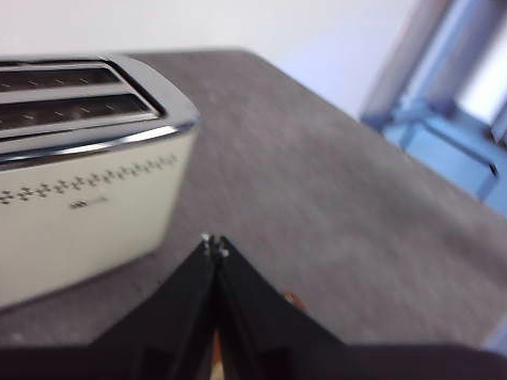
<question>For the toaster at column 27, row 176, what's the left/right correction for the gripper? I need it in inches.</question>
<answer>5.2 in to the left</answer>
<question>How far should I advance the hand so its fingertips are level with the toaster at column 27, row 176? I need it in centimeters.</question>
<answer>20.1 cm</answer>
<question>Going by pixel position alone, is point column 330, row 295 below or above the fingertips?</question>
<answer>below</answer>
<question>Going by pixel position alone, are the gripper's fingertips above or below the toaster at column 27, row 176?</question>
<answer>below</answer>
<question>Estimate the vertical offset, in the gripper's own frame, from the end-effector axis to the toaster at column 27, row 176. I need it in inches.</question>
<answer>2.5 in down</answer>
